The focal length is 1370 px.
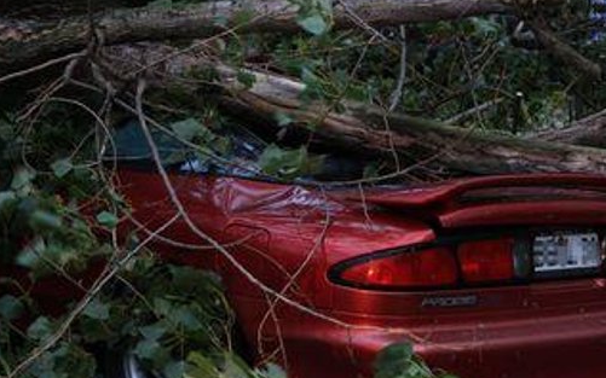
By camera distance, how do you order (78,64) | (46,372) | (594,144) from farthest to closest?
(594,144)
(78,64)
(46,372)

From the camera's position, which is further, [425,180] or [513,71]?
[513,71]

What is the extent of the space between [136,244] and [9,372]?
56 centimetres

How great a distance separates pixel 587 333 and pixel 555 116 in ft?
8.87

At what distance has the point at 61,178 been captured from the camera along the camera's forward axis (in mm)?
4373

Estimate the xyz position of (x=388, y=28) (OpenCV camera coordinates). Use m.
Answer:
(0.31, -0.59, 4.99)

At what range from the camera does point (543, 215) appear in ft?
14.8

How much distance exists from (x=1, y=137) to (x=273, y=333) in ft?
3.92

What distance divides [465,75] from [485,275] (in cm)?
202

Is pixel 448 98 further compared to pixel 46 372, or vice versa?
pixel 448 98

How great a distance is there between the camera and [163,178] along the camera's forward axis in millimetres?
4326

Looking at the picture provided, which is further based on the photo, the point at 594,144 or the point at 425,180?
the point at 594,144

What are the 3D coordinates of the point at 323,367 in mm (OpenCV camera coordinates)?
(64, 554, 4246)

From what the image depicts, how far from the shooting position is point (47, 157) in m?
4.77

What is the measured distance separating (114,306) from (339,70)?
111 cm

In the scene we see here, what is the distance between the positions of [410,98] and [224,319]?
6.74 feet

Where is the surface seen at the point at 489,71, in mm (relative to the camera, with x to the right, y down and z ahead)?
(920, -580, 6724)

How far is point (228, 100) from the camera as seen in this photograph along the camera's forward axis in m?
4.77

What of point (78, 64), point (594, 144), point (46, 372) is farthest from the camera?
point (594, 144)

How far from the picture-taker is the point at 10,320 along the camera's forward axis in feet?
14.6

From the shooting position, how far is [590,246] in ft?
15.7

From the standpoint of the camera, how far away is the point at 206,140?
4.47 m

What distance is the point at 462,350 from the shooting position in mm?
4269
